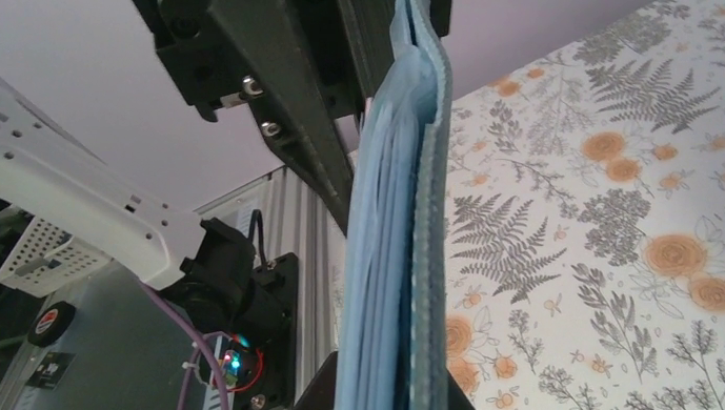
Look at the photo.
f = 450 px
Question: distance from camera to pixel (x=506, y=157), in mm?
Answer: I'd estimate 515 millimeters.

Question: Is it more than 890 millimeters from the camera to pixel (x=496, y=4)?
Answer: no

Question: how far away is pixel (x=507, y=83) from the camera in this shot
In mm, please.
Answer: 605 millimeters or so.

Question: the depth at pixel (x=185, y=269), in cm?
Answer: The depth is 40.1 centimeters.

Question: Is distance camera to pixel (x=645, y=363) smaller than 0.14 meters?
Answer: no

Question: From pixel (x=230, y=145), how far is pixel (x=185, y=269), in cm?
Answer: Around 36.2 centimeters.

